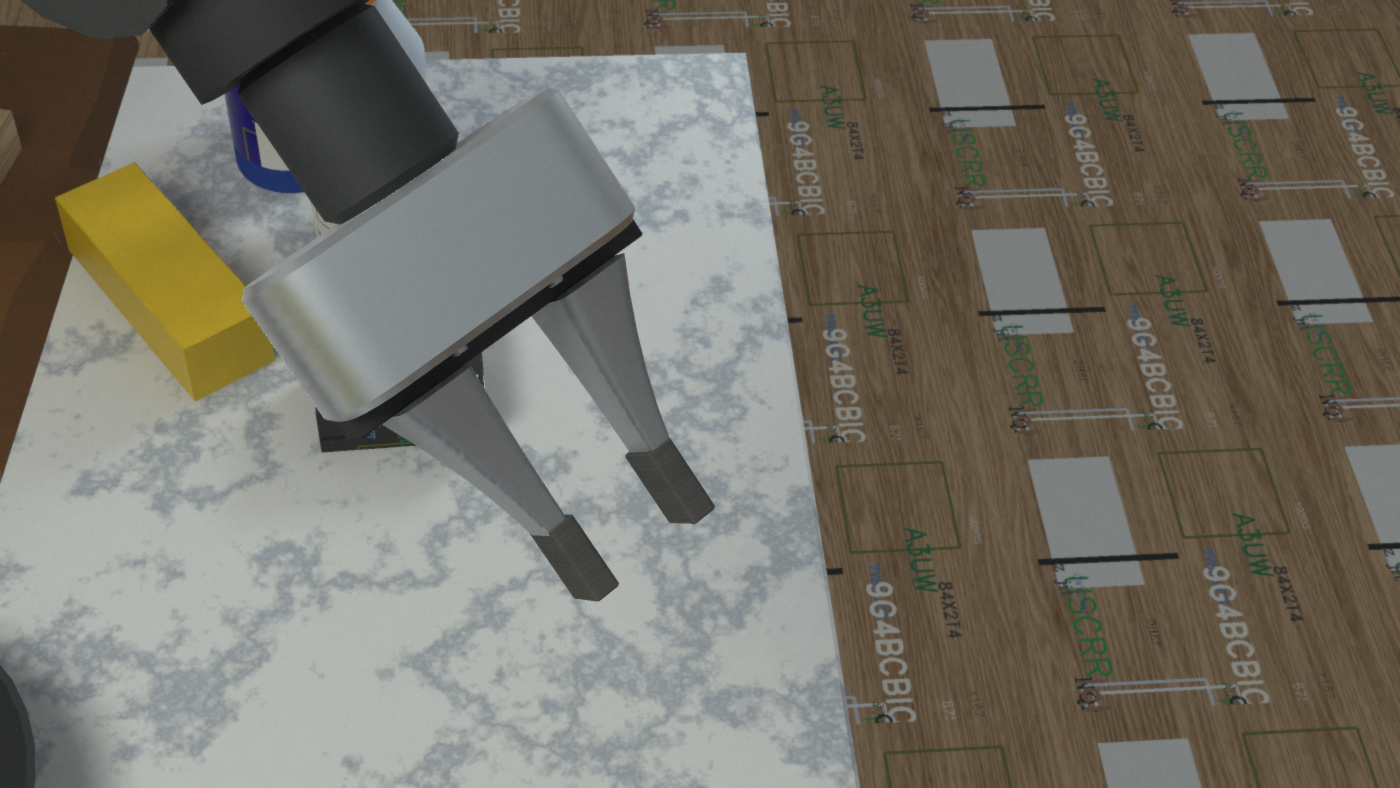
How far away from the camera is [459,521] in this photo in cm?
85.6

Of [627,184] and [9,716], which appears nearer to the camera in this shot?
[9,716]

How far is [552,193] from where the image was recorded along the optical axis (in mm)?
557

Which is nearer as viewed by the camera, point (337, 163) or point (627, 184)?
point (337, 163)

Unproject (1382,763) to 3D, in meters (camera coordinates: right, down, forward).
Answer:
(0.572, 0.309, 1.701)

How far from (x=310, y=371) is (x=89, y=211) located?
1.380 ft

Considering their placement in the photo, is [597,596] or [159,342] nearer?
[597,596]

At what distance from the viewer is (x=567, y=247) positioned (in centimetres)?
55.8

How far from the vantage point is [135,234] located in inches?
35.78

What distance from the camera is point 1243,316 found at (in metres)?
2.036

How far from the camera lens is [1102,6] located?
235.5 centimetres

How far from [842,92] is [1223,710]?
0.838 m

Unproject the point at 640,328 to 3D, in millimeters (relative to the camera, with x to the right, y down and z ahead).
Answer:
(-27, -30, 933)

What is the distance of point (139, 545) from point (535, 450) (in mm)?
170

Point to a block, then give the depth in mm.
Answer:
(164, 280), 891 mm

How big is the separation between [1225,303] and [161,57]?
116.8cm

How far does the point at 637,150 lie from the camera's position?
1.012 metres

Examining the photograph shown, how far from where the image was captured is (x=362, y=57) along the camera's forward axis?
53.8cm
